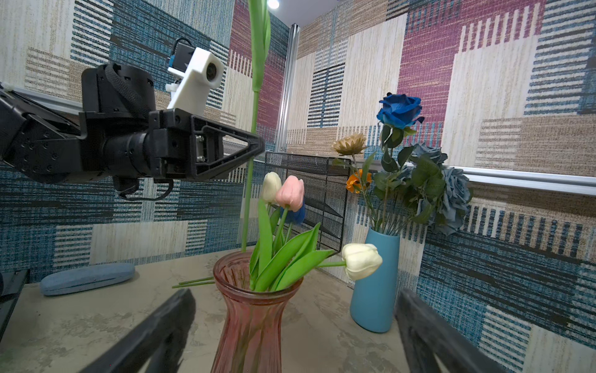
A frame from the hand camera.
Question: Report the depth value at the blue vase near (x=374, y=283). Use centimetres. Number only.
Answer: 48.5

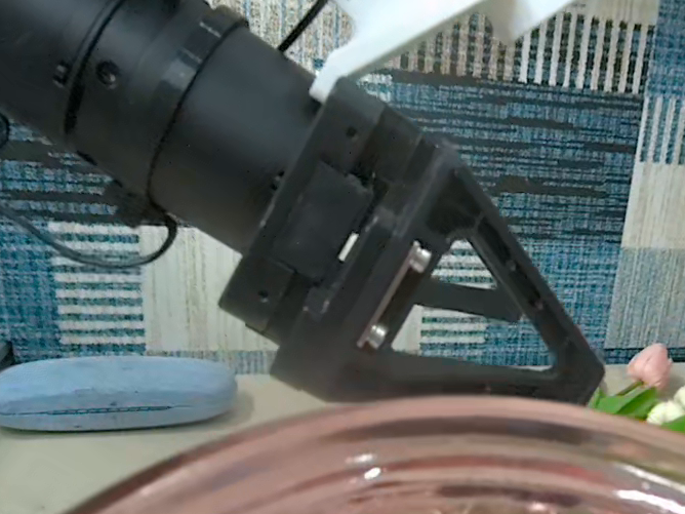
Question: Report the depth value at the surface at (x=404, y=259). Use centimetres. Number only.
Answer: 16.1

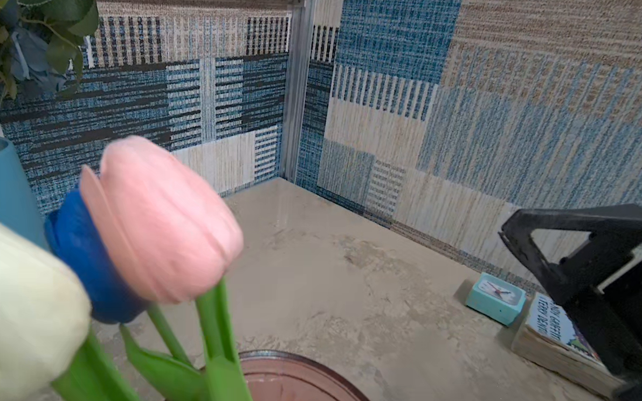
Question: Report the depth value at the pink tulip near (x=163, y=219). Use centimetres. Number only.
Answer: 8.4

